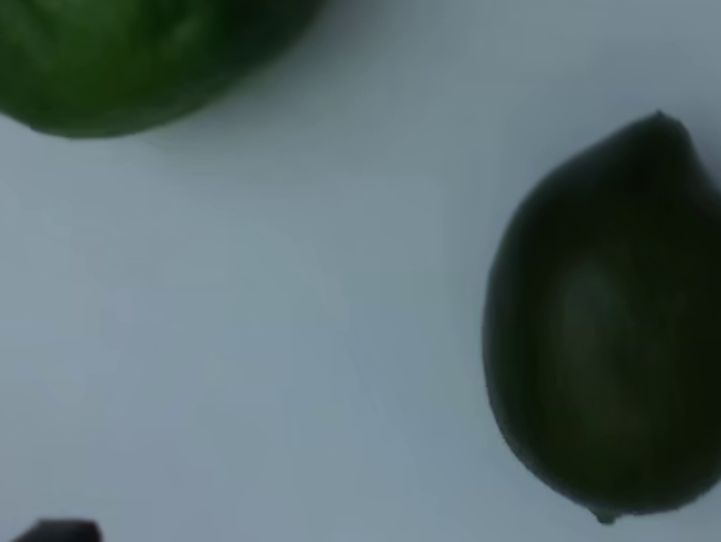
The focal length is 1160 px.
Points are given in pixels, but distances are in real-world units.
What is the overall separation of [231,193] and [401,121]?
0.142ft

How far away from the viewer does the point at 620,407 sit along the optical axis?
0.695 ft

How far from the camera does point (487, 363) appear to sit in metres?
0.23

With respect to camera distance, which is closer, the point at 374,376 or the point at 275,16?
the point at 275,16

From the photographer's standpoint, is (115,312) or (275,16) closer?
(275,16)

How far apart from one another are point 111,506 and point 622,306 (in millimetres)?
143

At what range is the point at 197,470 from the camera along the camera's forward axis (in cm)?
28.6

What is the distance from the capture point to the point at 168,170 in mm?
277

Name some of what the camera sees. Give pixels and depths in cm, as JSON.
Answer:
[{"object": "dark green oval fruit", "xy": [628, 321], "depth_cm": 21.1}]

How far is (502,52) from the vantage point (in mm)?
263

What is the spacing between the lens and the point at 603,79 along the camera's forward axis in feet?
0.86

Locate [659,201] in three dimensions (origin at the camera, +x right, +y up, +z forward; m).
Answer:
(0.057, 0.013, 0.217)

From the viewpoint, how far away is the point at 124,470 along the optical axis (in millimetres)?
289

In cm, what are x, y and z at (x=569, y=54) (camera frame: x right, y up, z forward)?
(4.7, 4.9, 26.1)

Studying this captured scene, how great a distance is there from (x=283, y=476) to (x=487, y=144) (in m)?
0.09

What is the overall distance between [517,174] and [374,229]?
36mm

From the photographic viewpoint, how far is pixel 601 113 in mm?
262
